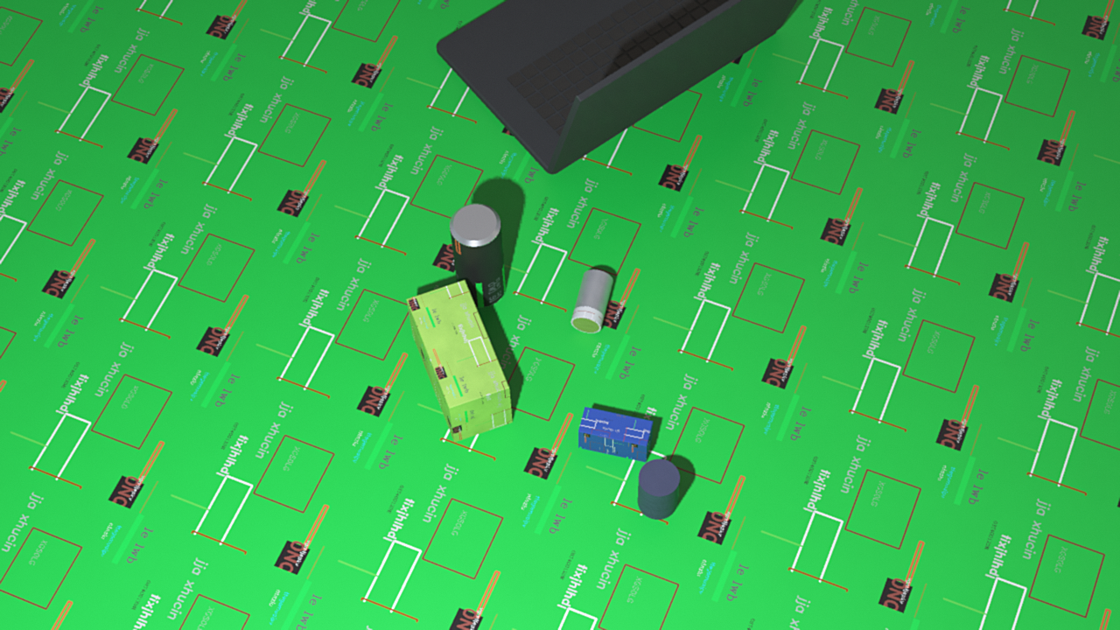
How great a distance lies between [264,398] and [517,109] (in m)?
0.452

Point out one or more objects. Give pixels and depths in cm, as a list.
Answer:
- cylinder (658, 489): 192.2 cm

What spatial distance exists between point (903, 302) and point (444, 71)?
1.970ft

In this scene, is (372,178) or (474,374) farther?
(372,178)

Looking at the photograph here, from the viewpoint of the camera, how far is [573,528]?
196.5cm

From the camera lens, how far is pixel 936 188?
2163mm

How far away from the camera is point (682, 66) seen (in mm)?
2120

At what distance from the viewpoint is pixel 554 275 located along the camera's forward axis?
2.116 meters

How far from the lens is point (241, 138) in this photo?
2215 millimetres

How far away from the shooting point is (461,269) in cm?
203.4

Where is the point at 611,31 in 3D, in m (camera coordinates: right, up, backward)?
(0.060, 0.335, -2.266)

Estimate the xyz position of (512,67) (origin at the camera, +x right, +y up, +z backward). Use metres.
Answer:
(-0.056, 0.288, -2.243)

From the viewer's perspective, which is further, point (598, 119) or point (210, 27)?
point (210, 27)

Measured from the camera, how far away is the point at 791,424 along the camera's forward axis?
2019 mm

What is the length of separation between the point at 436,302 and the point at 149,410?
0.329m

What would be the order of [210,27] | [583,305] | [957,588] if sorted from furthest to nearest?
[210,27]
[583,305]
[957,588]

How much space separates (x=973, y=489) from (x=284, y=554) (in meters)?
0.708

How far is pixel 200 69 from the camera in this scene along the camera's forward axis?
2.266 meters
